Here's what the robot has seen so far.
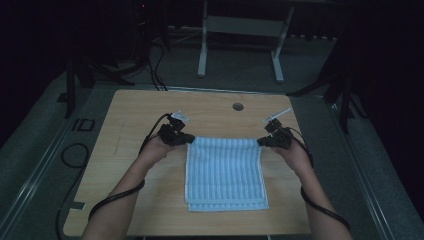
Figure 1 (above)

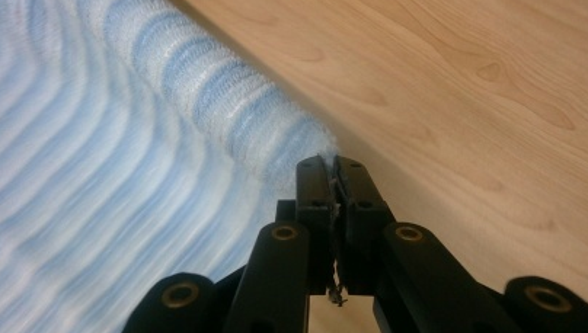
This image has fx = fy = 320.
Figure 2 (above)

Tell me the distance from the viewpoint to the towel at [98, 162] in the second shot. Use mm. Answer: ~194 millimetres
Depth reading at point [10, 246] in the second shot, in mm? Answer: ~184 millimetres
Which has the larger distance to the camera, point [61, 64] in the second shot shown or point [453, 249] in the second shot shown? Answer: point [61, 64] in the second shot shown
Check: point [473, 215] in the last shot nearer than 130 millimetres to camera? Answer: no
